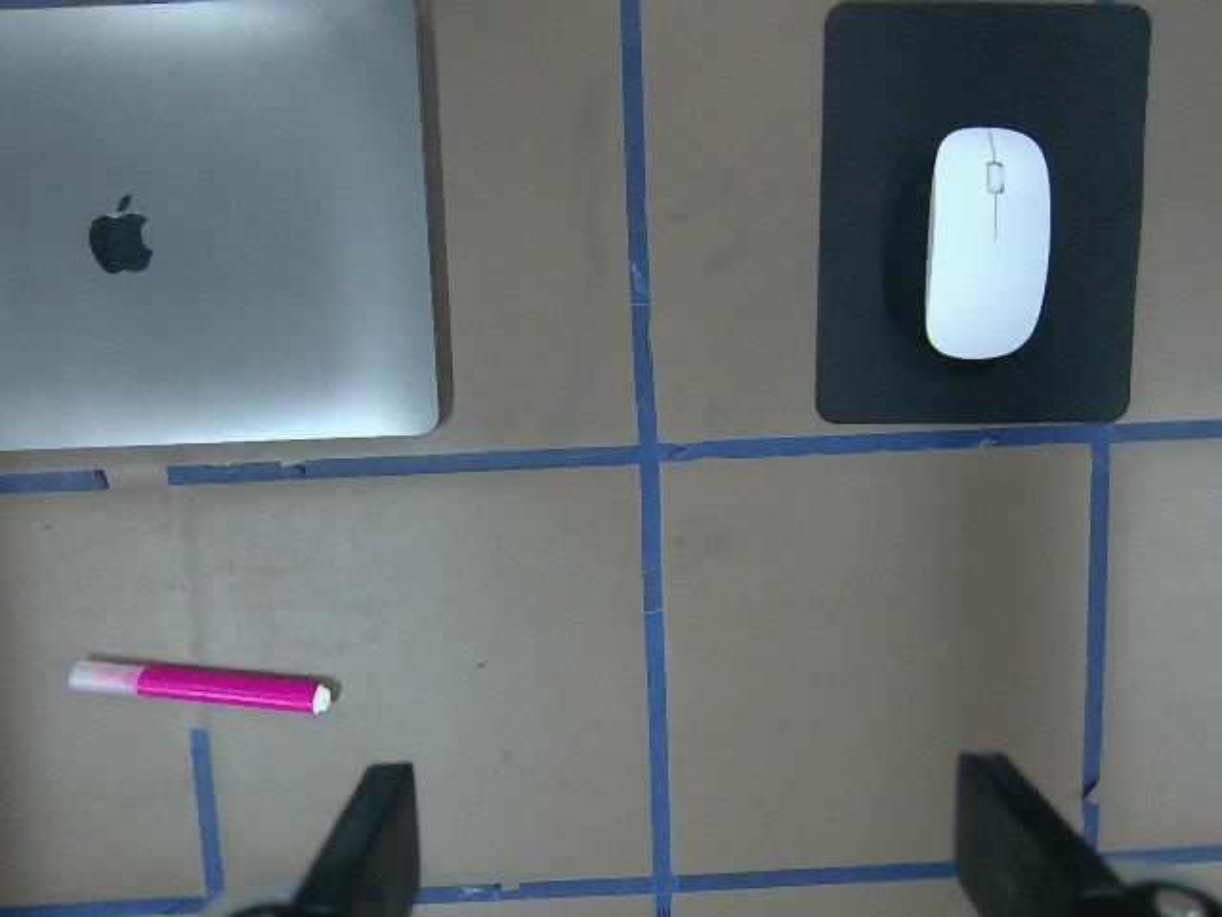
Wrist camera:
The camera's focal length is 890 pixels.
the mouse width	0.06m
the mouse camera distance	0.43m
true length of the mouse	0.11m
